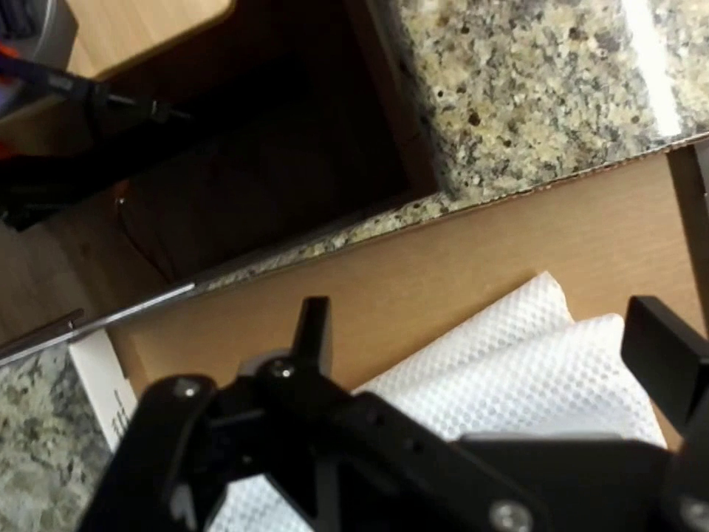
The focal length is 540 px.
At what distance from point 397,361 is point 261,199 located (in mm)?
889

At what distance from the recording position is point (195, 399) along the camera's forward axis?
105mm

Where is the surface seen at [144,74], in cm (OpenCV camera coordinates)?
(-43.3, -39.7, 114.6)

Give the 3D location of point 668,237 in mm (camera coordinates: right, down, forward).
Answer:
(205, -19, 343)

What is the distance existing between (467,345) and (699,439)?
0.249 metres

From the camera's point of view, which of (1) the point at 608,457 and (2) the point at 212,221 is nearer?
(1) the point at 608,457

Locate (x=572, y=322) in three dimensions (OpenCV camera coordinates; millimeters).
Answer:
(136, 35, 331)

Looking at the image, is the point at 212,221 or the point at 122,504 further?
the point at 212,221

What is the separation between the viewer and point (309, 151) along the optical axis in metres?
1.169

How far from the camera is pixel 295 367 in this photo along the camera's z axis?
0.387 ft

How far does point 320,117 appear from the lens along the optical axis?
3.793 feet

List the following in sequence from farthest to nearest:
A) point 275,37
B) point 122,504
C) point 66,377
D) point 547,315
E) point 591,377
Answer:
point 275,37 > point 66,377 > point 547,315 > point 591,377 > point 122,504

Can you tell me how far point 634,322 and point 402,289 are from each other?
0.676ft

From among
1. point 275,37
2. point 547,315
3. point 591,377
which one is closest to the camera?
point 591,377

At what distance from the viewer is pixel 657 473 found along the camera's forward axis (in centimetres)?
8.5

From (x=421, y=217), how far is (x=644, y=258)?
0.149 metres

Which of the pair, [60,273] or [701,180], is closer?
[701,180]

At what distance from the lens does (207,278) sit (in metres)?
0.346

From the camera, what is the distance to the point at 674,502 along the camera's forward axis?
7.0 centimetres

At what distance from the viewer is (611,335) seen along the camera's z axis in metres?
0.299

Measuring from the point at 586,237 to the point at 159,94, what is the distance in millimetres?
1037

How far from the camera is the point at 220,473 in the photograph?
11.4cm

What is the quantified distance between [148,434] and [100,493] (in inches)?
0.54
